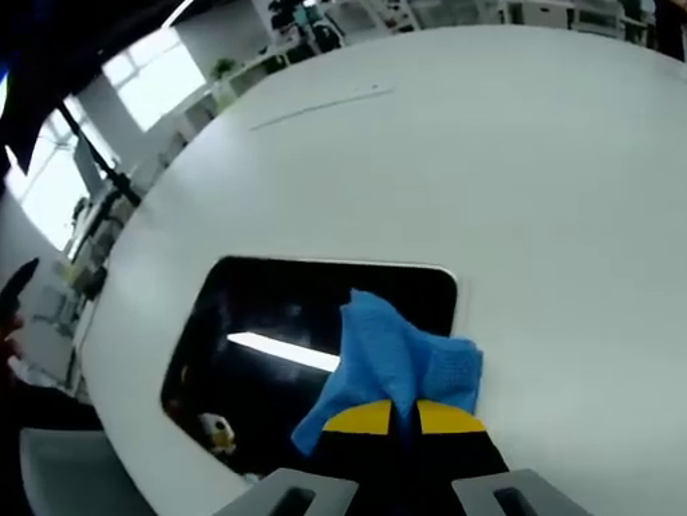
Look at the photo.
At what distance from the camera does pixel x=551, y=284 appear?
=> about 0.125 m
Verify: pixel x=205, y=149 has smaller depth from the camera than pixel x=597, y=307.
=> no
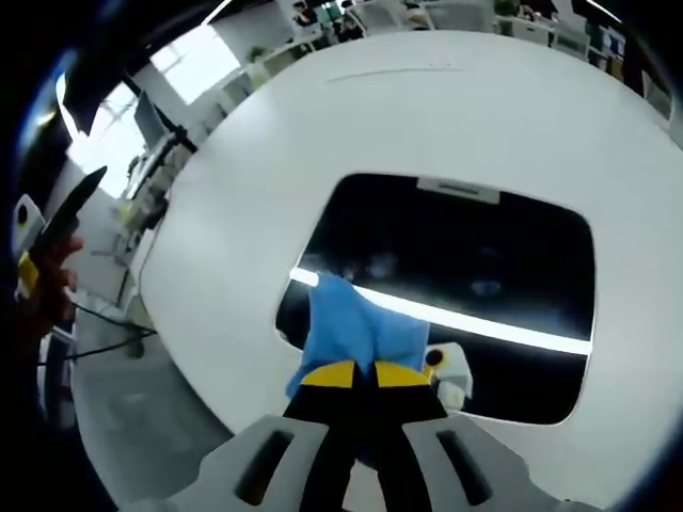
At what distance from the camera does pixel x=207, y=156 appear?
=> about 0.440 m
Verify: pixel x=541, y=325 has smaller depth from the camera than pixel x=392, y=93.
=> yes
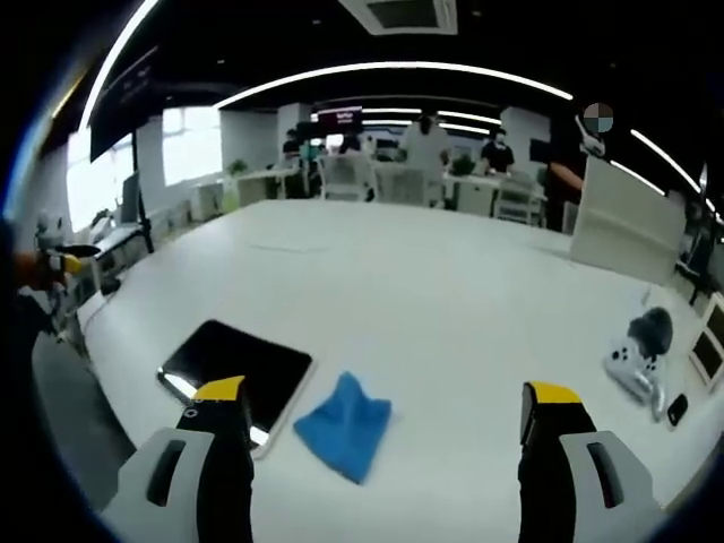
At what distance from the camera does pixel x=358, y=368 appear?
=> about 0.295 m
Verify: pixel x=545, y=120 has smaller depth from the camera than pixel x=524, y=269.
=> no
